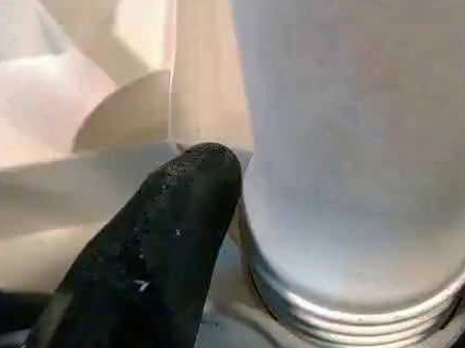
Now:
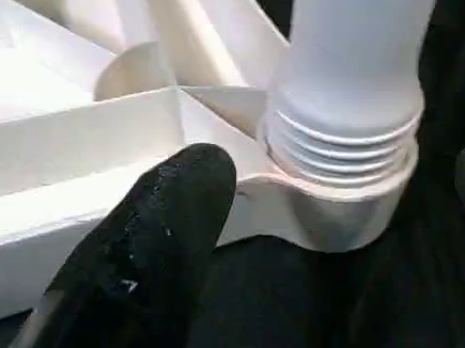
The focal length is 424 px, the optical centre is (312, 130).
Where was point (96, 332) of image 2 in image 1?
on the gripper
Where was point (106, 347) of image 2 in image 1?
on the gripper
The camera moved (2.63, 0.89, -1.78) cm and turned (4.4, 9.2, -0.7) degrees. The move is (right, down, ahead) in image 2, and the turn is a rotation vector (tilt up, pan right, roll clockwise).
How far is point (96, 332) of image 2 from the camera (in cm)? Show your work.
Same point in image 1: it moves with the camera, so can't triangulate
Depth by eye ~ 6.2 cm
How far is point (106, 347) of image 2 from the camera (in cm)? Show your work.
Same point in image 1: it moves with the camera, so can't triangulate
Depth by eye ~ 6.4 cm
